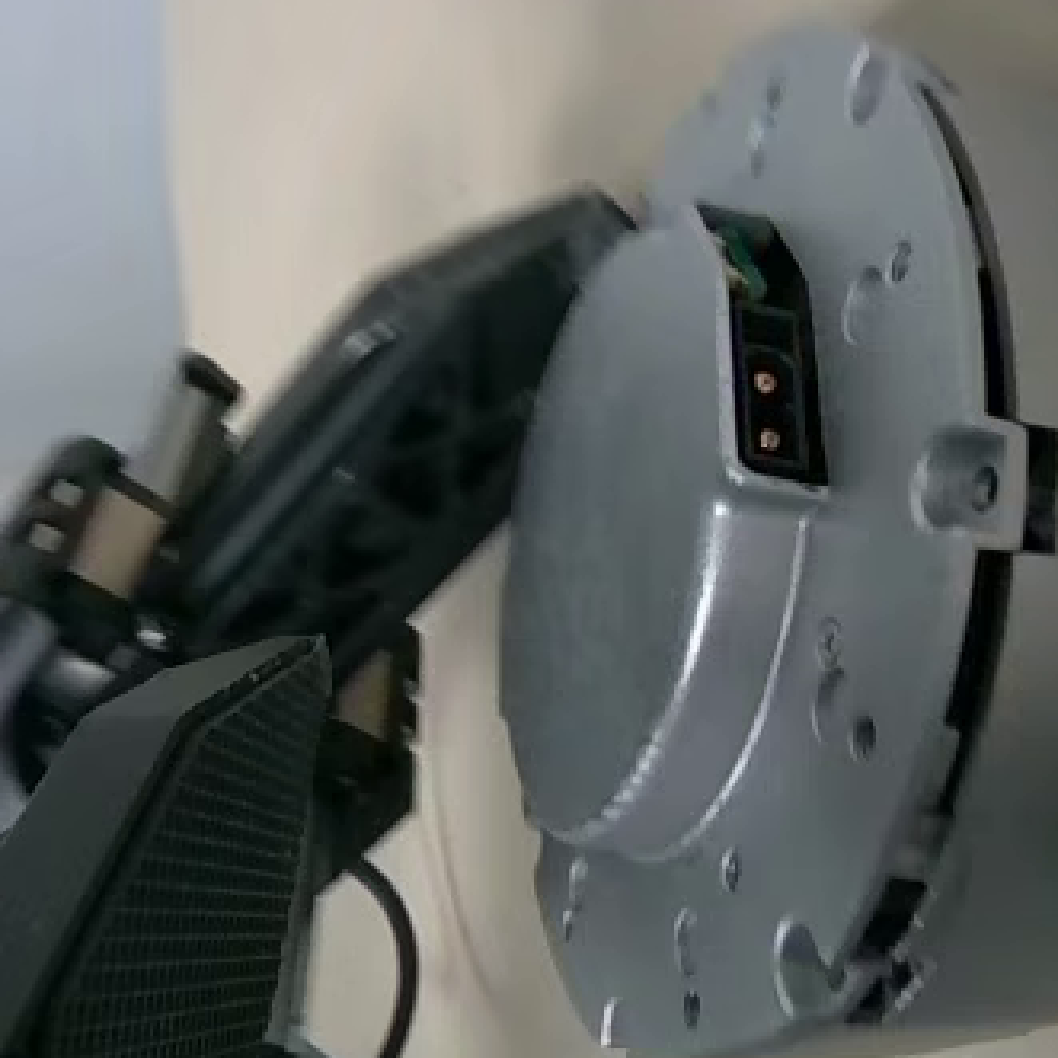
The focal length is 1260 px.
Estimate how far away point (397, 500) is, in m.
0.136
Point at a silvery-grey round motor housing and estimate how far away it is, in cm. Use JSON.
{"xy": [902, 624], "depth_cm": 7.7}
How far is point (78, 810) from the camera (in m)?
0.068
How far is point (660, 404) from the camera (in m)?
0.098
